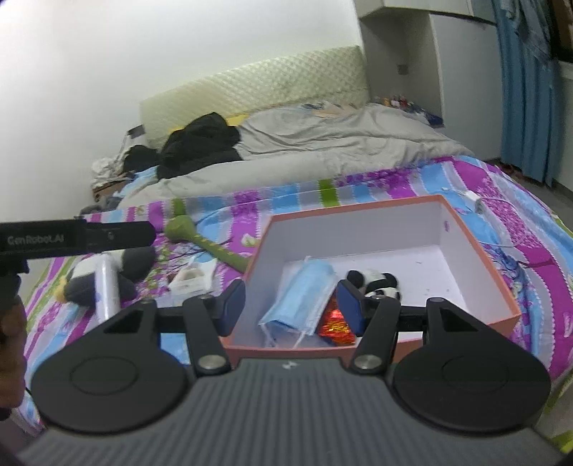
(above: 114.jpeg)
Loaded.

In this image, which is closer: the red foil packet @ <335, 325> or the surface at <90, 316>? The red foil packet @ <335, 325>.
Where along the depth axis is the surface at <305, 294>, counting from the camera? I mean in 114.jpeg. Approximately 376 millimetres.
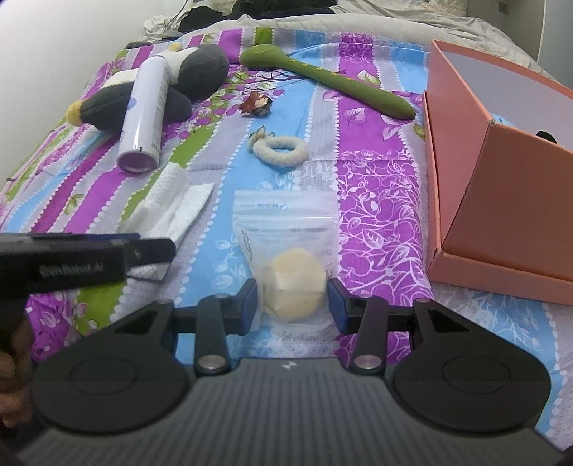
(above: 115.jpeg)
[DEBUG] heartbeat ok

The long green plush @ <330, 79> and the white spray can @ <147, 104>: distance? Approximately 289 millimetres.
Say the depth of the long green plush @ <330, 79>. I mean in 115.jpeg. Approximately 393 millimetres.
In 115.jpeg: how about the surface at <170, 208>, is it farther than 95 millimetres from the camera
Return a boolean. True
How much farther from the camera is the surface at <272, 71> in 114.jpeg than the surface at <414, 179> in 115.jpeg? 1533 millimetres.
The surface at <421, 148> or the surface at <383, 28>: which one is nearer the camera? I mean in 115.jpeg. The surface at <421, 148>.
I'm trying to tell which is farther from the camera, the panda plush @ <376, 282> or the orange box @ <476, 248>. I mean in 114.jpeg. The panda plush.
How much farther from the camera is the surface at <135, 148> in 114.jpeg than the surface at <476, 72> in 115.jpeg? 1552 millimetres.
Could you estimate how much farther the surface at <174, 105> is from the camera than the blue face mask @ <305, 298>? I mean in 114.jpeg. Approximately 1443 millimetres.
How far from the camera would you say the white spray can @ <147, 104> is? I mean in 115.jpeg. Approximately 305 millimetres.
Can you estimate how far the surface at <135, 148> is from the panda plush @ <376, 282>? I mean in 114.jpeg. Approximately 2108 millimetres.
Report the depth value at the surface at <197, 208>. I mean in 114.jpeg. Approximately 816 millimetres.
